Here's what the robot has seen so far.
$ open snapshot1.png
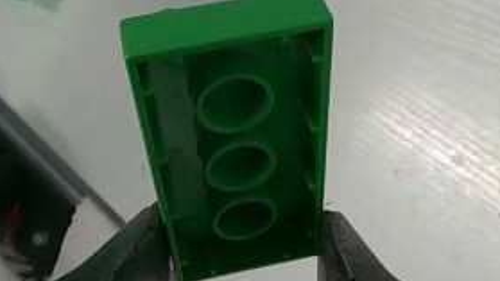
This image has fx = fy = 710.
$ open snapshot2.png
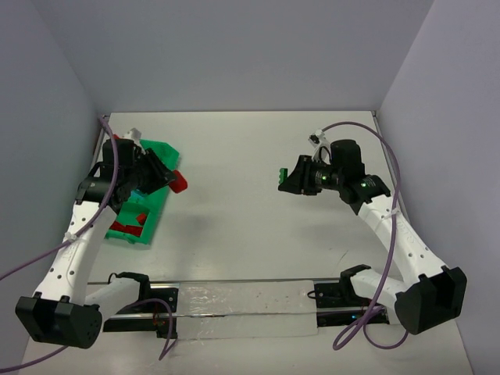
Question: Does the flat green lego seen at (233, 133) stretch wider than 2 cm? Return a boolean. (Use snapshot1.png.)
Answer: True

